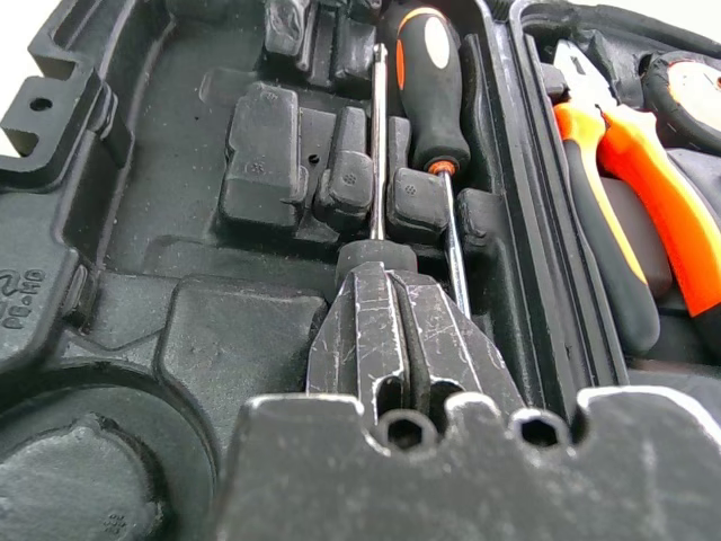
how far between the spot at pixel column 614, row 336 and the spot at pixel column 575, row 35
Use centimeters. 15.2 centimetres
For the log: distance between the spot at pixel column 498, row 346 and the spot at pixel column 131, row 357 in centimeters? 8.4 centimetres
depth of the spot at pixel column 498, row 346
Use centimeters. 11.3 centimetres
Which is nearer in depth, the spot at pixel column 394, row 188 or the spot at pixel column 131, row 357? the spot at pixel column 131, row 357
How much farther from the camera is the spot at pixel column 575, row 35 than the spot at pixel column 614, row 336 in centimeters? 8.8 centimetres
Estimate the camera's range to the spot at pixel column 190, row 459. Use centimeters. 8.4 centimetres
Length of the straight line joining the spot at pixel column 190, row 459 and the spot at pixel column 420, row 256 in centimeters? 7.0 centimetres
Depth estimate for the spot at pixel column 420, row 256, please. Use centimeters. 11.5 centimetres
